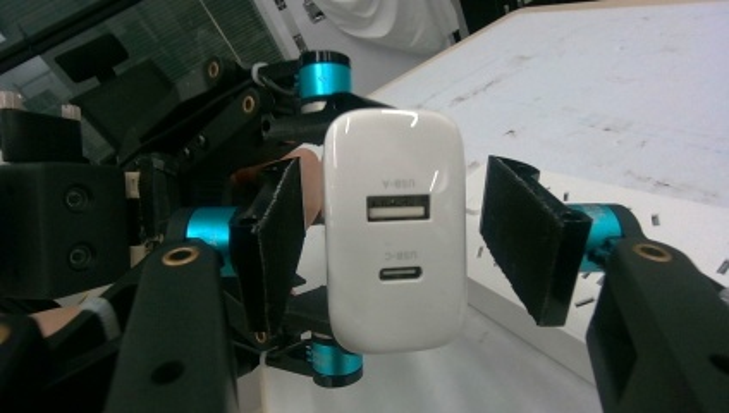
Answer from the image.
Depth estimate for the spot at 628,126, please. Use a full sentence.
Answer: The camera sees the spot at 628,126 at a depth of 10.5 inches.
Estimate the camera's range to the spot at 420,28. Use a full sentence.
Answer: The spot at 420,28 appears at a camera distance of 62.1 inches.
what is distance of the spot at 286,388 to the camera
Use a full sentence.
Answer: Looking through the camera, the spot at 286,388 is about 8.6 inches away.
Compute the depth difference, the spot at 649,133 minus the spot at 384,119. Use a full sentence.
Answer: The additional distance from the camera to the spot at 649,133, beyond the spot at 384,119, is 6.6 inches.
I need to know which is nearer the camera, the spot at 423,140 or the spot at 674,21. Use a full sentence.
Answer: Depth-wise, of the spot at 423,140 and the spot at 674,21, the nearer is the spot at 423,140.
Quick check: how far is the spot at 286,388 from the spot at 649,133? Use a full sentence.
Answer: Taking depth into account, the spot at 286,388 and the spot at 649,133 are 11.3 inches apart.
